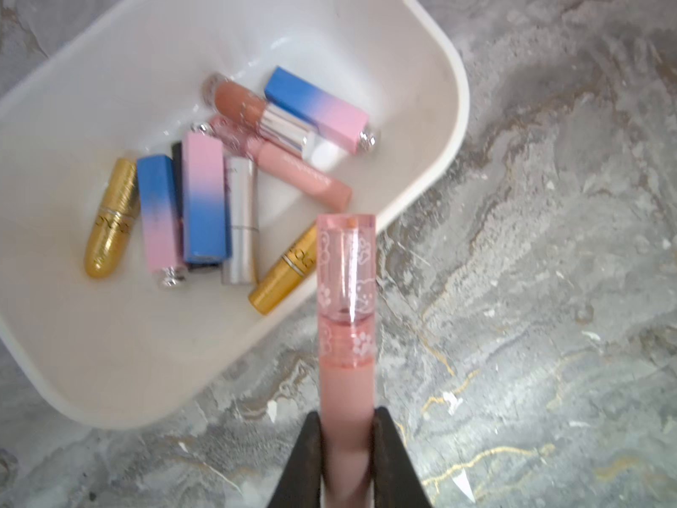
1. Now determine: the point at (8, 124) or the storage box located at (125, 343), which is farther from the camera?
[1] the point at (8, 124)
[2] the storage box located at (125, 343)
[2]
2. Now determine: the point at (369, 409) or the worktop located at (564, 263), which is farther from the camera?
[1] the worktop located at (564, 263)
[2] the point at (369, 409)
[1]
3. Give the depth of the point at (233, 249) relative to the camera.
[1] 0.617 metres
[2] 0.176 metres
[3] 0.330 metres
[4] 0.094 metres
[2]
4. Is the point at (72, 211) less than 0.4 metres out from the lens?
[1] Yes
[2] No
[1]
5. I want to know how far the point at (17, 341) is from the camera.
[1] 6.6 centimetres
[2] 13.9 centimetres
[2]
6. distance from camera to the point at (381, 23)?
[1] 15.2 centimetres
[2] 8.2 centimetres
[1]
